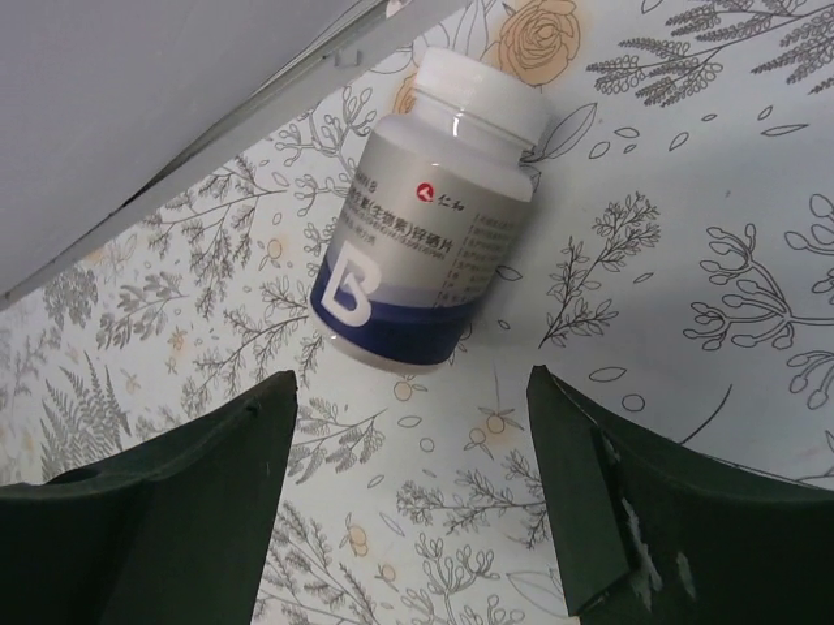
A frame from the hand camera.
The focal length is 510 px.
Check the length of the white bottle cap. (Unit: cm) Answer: about 3.6 centimetres
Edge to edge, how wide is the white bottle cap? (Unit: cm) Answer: about 1.2 centimetres
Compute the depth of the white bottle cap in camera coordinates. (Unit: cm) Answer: about 12.6 centimetres
